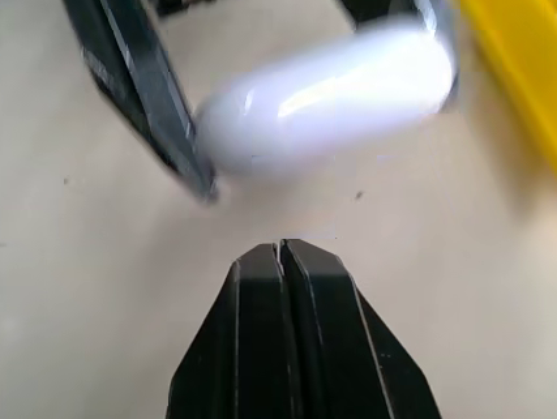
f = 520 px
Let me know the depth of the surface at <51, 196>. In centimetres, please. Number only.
19.5
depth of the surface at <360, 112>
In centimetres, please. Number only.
9.6
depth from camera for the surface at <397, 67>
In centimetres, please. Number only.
9.7
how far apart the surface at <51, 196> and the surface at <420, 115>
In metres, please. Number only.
0.149
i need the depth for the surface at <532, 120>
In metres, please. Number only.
0.210
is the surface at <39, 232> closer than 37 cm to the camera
yes
